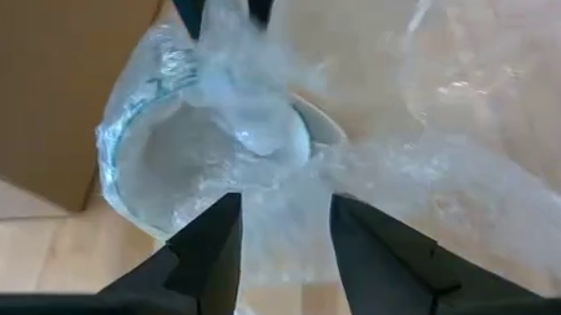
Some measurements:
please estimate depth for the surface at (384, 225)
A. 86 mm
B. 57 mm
A
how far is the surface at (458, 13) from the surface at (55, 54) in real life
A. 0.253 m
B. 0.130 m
A
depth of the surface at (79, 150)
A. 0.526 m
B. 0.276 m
B
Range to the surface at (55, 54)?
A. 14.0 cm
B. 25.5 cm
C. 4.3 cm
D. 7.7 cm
B
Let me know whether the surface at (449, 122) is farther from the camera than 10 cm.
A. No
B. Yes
B
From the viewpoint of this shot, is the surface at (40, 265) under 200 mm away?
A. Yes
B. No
B
